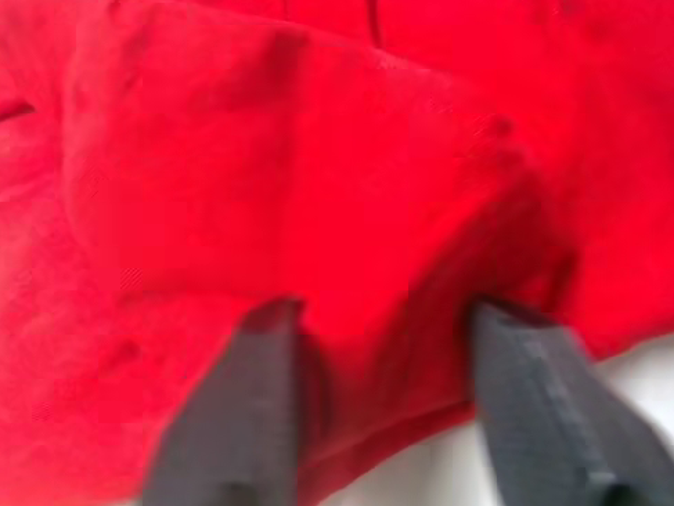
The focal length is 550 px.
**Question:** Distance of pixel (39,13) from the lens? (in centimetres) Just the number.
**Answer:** 13.5

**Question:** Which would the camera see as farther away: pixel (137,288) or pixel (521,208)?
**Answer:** pixel (137,288)

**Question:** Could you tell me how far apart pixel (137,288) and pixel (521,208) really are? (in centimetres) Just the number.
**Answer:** 7.7

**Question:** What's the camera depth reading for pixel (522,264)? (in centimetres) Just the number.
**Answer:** 9.5

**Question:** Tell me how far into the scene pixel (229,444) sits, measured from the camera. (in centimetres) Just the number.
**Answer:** 6.2

